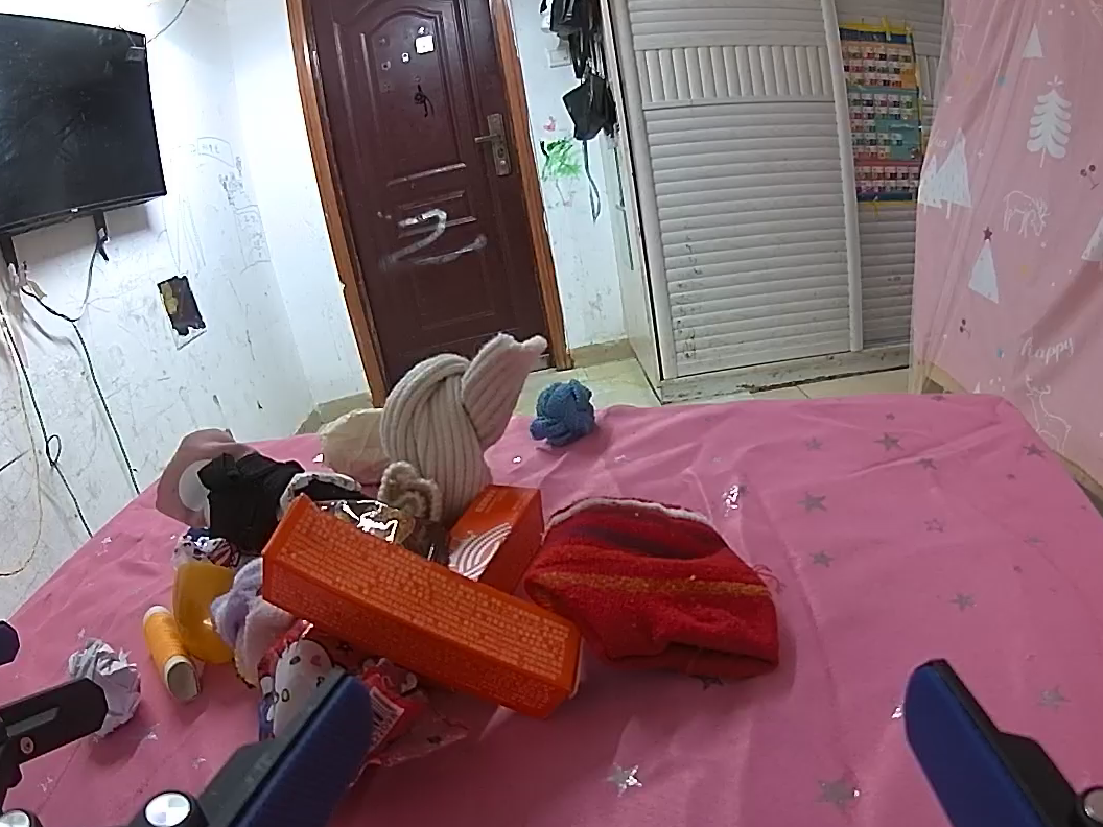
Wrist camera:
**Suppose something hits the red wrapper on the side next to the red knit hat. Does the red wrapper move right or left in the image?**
left

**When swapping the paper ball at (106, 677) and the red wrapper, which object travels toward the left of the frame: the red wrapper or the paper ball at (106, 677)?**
the red wrapper

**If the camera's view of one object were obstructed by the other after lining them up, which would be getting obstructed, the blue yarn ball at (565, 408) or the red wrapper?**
the blue yarn ball

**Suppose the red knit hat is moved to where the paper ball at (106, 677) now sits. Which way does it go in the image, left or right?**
left

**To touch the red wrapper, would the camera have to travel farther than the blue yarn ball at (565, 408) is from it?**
no

